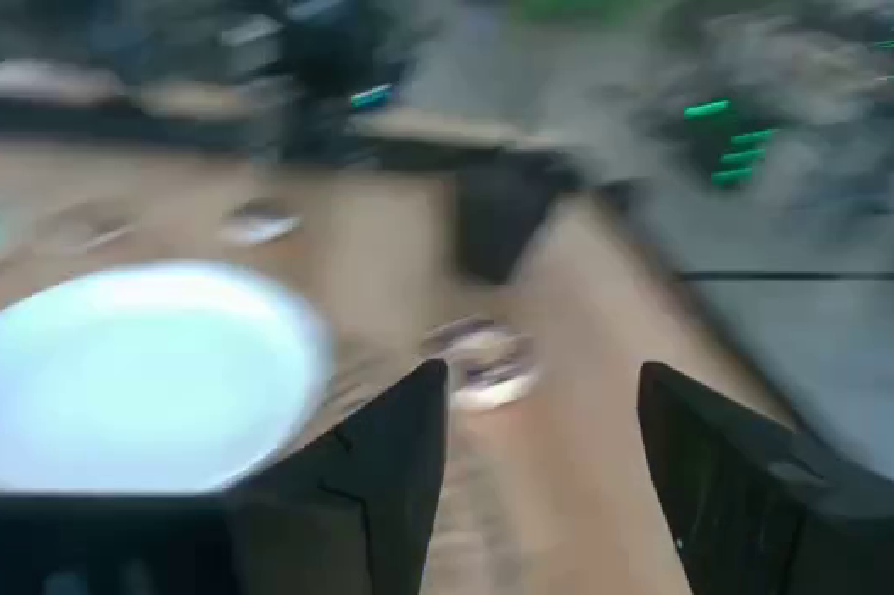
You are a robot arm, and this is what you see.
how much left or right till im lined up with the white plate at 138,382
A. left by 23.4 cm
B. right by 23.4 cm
A.
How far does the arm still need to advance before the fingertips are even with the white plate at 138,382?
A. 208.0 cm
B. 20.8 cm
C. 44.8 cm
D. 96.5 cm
B.
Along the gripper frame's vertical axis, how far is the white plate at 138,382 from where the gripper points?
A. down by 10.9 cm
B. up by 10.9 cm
A.
